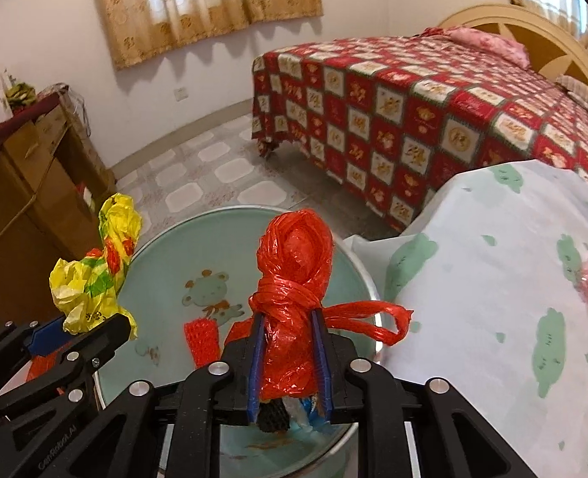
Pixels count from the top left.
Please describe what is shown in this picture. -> The picture shows a black gripper in a bedroom with a knotted plastic bag in front of a round, pale green object, with beds and a tiled floor beyond.
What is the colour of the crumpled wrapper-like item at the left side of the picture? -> The crumpled item is mainly yellow.
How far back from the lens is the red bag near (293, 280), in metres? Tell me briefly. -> Close to 0.115 m.
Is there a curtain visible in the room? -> Yes, a curtain is visible along the top of the picture.
